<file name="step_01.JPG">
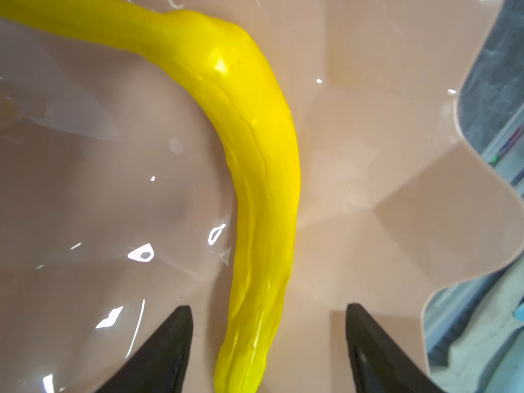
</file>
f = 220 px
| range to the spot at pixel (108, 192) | 11.2 centimetres |
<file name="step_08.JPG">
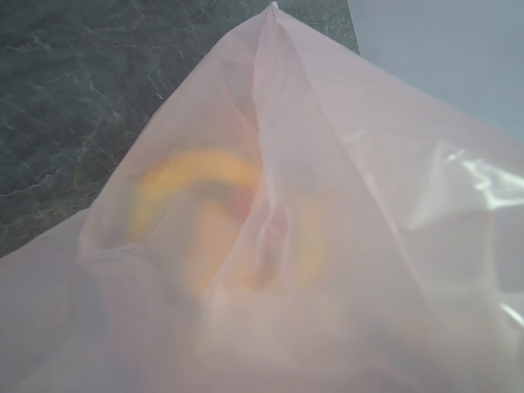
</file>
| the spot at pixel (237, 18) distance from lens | 23.5 centimetres |
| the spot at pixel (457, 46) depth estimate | 30.8 centimetres |
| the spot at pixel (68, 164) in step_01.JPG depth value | 10.1 centimetres |
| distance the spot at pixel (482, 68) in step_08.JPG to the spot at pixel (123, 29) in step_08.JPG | 43.8 centimetres |
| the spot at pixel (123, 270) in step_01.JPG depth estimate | 12.4 centimetres |
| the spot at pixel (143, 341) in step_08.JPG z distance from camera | 7.3 centimetres |
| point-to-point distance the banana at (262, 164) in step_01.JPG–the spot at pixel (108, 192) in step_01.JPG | 8.2 centimetres |
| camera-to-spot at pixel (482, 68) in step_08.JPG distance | 30.2 centimetres |
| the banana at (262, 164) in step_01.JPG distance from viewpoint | 9.1 centimetres |
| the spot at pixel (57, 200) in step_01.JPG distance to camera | 10.4 centimetres |
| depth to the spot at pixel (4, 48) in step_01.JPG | 7.7 centimetres |
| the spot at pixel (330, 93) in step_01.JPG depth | 10.3 centimetres |
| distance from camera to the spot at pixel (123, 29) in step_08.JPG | 17.7 centimetres |
